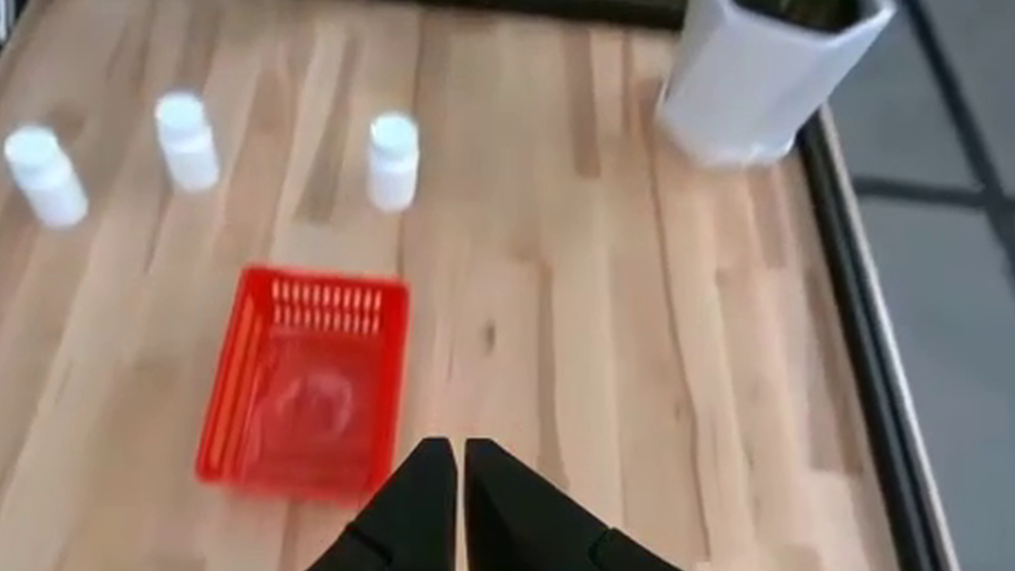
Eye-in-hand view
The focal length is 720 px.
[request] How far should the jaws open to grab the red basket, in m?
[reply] Approx. 0.116 m.
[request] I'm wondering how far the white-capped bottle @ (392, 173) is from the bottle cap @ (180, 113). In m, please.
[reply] Approx. 0.164 m.
